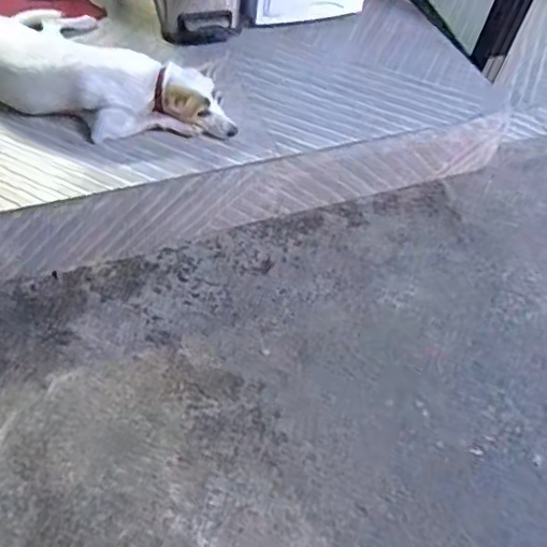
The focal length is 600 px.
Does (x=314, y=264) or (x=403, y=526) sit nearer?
(x=403, y=526)

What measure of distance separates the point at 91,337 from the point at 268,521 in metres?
0.484

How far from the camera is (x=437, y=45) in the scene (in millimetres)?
1563

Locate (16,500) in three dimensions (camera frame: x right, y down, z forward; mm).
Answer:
(-443, 390, 1034)

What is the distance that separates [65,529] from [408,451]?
0.618 metres

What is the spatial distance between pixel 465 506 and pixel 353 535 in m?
0.212

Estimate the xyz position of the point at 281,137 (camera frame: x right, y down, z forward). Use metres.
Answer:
(0.016, -0.302, 1.312)

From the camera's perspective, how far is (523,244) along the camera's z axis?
1.474m

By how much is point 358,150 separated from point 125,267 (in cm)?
57.8

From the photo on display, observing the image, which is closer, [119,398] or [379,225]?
[119,398]

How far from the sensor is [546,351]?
1.332 metres

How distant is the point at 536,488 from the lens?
1161 millimetres

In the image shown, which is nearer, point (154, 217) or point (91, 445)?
point (91, 445)

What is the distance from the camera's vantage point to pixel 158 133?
1.253m

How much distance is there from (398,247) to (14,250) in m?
0.856

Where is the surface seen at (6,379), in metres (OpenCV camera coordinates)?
(-0.521, 0.208, 1.152)

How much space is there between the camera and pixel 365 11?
162.8 centimetres

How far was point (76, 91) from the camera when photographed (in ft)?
3.956

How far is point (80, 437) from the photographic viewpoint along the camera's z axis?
110.9 cm

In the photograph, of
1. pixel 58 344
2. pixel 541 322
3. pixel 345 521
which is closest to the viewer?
pixel 345 521

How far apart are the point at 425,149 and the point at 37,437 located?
1.039 metres

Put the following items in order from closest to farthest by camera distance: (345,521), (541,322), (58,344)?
(345,521) < (58,344) < (541,322)

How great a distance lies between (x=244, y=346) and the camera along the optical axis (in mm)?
1256
